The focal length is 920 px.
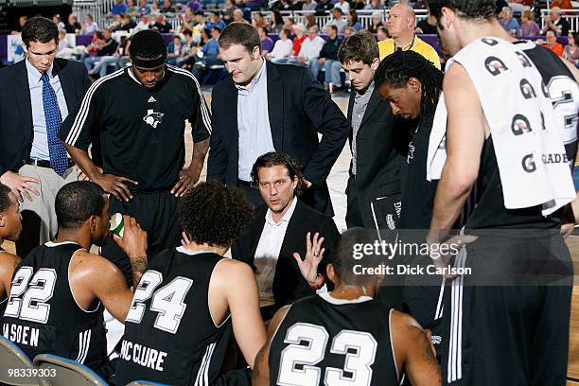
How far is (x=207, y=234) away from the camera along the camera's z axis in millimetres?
3648

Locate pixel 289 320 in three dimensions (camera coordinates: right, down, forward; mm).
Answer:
(2, 448, 3229)

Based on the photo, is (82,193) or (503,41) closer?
(503,41)

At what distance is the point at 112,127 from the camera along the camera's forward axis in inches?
220

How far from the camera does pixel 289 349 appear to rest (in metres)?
3.17

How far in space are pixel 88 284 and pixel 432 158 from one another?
1674 millimetres

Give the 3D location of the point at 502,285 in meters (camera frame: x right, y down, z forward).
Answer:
(0.72, 0.31, 3.07)

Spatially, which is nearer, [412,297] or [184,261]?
[184,261]

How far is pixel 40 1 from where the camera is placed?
2875 centimetres

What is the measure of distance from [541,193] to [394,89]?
58.9 inches

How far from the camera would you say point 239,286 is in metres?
3.50

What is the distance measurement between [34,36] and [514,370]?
12.5 ft

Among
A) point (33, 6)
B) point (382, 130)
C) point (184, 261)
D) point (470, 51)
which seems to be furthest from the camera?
point (33, 6)

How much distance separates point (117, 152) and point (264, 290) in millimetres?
1416

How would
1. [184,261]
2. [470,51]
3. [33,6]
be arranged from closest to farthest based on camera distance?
[470,51], [184,261], [33,6]

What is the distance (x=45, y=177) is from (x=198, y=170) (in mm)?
988

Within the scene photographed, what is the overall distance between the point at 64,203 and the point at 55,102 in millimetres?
1806

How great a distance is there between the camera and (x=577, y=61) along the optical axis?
17031 millimetres

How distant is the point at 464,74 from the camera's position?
2.97 meters

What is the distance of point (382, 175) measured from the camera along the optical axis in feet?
17.4

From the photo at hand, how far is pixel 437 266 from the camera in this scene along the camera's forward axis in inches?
127

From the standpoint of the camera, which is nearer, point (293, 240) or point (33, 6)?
point (293, 240)

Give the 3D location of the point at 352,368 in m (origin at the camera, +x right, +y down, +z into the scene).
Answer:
(0.21, 0.59, 3.09)
